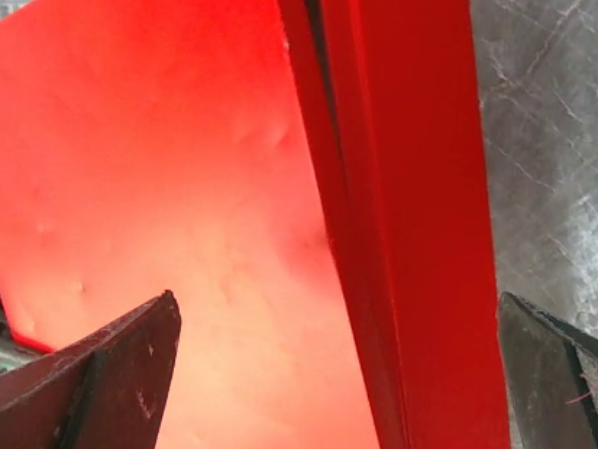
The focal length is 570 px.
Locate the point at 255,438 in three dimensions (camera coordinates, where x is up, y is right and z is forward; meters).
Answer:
(-0.073, -0.015, 0.194)

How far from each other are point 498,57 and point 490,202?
0.164 ft

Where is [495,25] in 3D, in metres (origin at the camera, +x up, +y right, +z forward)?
(0.066, 0.066, 0.184)

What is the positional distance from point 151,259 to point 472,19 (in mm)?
139

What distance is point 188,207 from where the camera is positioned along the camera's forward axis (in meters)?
0.181

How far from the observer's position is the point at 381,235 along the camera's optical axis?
6.11 inches

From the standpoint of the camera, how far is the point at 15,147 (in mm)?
235

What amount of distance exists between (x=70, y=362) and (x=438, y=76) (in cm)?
12.9

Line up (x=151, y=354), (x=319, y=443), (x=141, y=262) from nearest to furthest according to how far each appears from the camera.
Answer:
(x=151, y=354), (x=319, y=443), (x=141, y=262)

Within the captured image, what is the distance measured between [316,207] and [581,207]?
88mm

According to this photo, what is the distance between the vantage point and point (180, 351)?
0.206 meters

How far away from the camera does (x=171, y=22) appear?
164 mm

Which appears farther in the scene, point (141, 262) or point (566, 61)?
point (141, 262)

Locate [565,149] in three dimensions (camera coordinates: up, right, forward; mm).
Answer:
(24, 85, 174)

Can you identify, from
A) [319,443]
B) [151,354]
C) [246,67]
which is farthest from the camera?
[319,443]

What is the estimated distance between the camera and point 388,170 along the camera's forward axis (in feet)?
0.512

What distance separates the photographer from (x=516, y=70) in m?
0.182

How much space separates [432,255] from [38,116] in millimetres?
154

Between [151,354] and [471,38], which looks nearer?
[151,354]

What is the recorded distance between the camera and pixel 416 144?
6.46 inches

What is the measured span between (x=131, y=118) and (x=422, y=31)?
0.314 feet

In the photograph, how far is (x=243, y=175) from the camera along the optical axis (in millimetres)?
163

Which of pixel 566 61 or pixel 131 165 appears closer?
pixel 566 61
